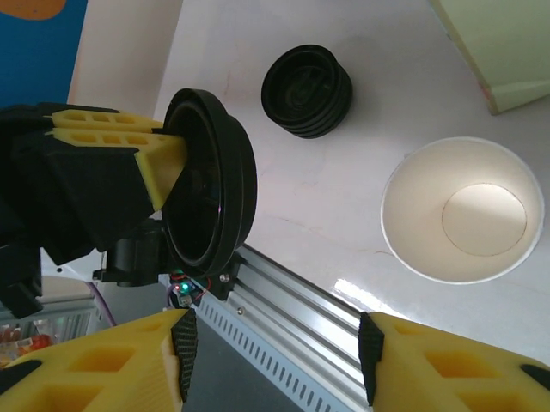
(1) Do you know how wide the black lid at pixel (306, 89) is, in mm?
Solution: ~97 mm
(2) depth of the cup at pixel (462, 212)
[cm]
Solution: ~29.1 cm
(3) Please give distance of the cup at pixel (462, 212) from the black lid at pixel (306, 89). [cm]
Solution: ~19.8 cm
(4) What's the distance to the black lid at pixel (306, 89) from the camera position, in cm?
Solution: ~36.4 cm
